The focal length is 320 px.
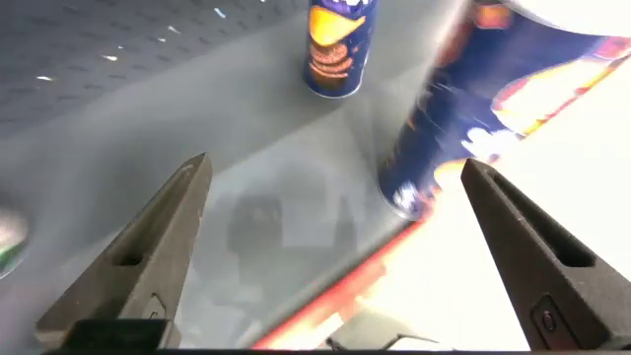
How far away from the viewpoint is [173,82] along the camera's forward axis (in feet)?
1.186

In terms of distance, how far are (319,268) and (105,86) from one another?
0.295m

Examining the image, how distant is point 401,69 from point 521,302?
33.9 centimetres

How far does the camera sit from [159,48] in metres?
0.350

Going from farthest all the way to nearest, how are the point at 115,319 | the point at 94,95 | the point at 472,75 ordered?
the point at 94,95
the point at 472,75
the point at 115,319

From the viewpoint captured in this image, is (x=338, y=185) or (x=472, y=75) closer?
(x=472, y=75)

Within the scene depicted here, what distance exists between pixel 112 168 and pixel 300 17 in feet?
0.939

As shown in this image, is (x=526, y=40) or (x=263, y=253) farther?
(x=263, y=253)

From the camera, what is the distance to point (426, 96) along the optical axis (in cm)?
20.1

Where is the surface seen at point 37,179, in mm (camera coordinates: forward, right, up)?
(299, -260, 1)

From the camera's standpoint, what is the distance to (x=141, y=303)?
76 mm

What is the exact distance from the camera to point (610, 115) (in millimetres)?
397

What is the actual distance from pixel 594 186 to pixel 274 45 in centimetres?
39.7

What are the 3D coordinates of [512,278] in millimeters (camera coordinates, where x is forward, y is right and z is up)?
(95, 57, -28)

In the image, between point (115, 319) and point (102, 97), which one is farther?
point (102, 97)

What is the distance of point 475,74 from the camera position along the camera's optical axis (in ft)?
0.515

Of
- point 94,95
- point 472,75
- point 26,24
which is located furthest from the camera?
point 94,95

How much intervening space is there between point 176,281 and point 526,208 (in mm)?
107

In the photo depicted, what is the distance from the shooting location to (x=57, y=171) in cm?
30.4

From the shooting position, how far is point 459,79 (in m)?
0.166

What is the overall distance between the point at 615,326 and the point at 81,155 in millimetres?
385

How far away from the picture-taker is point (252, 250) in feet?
0.915

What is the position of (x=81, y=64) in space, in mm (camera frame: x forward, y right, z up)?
(315, -231, 114)
